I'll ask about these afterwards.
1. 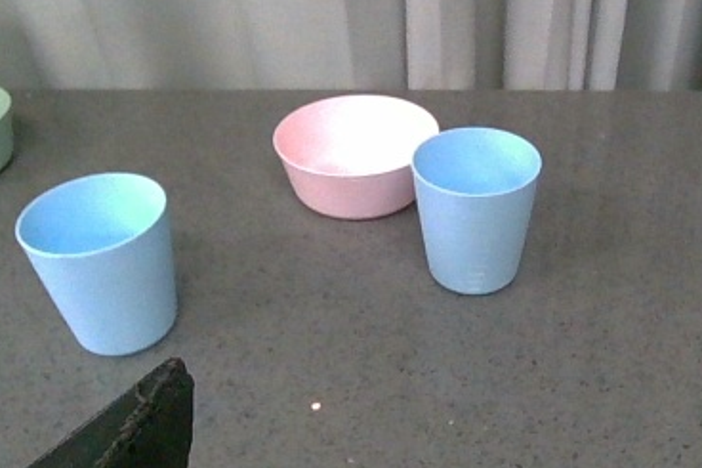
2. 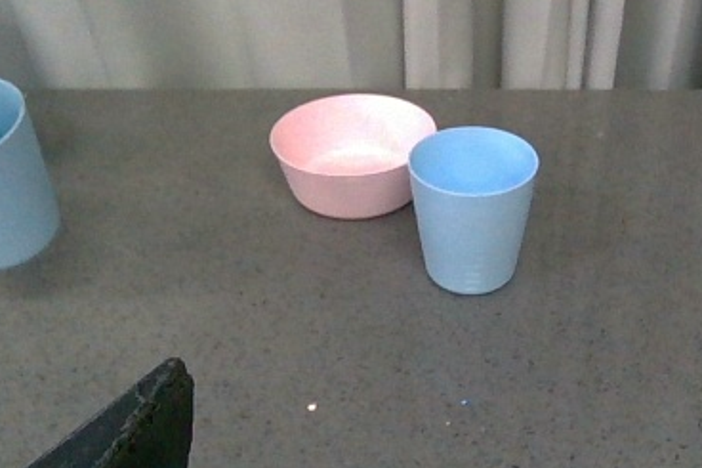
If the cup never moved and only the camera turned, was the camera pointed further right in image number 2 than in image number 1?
no
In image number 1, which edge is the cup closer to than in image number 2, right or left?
left
